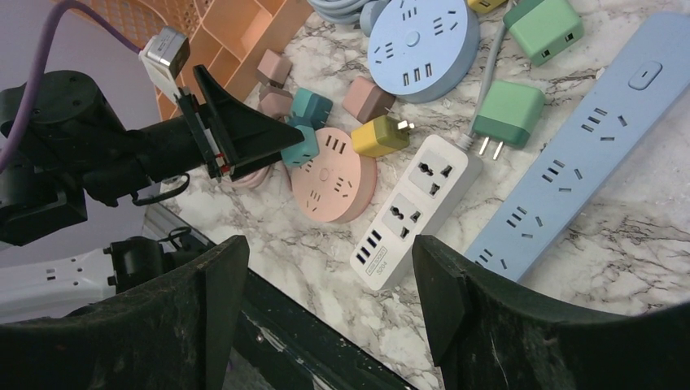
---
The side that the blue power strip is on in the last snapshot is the right.
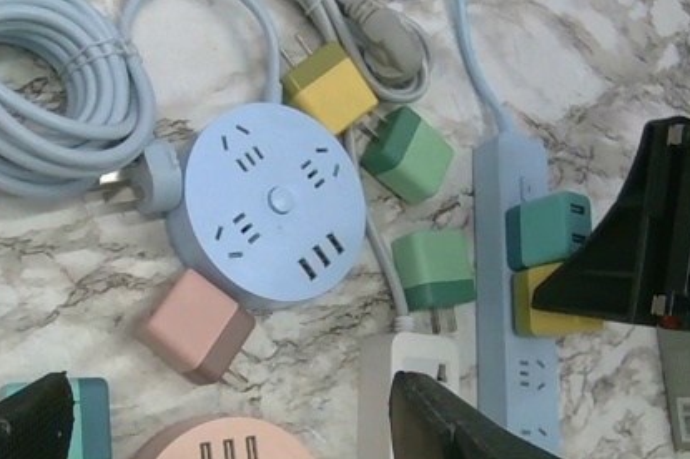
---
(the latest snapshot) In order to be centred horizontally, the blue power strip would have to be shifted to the left.
